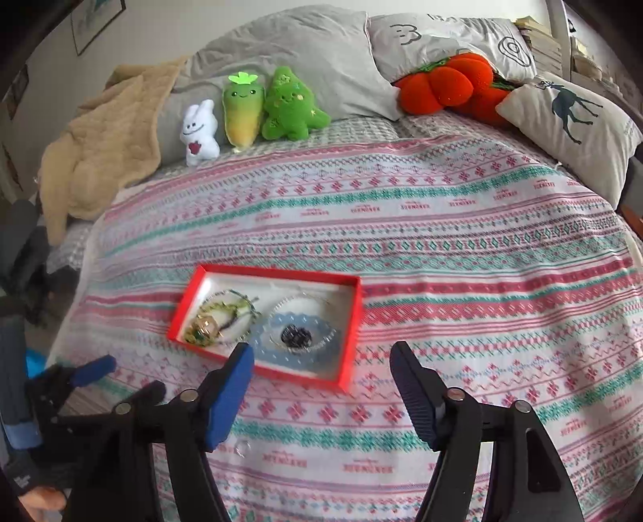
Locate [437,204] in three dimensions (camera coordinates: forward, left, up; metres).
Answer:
(0.312, -0.162, 0.110)

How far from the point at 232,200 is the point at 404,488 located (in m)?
0.46

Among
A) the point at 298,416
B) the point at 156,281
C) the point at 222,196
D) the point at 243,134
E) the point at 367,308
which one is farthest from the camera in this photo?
the point at 243,134

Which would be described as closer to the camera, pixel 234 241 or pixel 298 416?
pixel 298 416

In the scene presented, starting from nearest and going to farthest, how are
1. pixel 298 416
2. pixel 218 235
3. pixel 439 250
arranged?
pixel 298 416 < pixel 439 250 < pixel 218 235

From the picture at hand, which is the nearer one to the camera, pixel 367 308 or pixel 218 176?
pixel 367 308

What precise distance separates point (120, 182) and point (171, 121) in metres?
0.24

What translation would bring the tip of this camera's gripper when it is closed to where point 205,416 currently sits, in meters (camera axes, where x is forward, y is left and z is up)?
(-0.064, 0.039, -0.007)

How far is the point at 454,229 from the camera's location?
291 millimetres

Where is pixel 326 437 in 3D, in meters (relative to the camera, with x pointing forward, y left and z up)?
(0.185, -0.003, -0.134)

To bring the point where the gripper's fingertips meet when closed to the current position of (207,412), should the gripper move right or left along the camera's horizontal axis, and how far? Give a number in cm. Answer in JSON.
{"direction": "left", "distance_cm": 3.9}

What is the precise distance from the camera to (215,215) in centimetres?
39.4

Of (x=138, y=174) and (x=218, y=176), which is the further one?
(x=138, y=174)

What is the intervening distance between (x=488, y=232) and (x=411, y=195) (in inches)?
4.78

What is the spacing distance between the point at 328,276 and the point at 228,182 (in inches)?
12.61

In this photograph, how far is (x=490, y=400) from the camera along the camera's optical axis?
0.549 ft

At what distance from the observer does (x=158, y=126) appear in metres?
0.54

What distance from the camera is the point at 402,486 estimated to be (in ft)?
0.47

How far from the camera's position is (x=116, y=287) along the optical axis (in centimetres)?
35.1

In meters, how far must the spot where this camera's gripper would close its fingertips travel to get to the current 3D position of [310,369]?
0.07

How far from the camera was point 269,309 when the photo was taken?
0.23 metres

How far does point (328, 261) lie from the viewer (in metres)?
0.29

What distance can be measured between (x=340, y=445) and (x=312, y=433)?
0.086 feet

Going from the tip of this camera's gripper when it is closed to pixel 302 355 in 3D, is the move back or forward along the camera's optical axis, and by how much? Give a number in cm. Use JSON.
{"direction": "forward", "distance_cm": 6.9}

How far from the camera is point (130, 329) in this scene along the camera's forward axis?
27.6 cm

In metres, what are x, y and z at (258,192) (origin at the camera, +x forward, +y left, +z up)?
(0.382, 0.106, 0.148)

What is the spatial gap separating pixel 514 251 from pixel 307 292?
266 millimetres
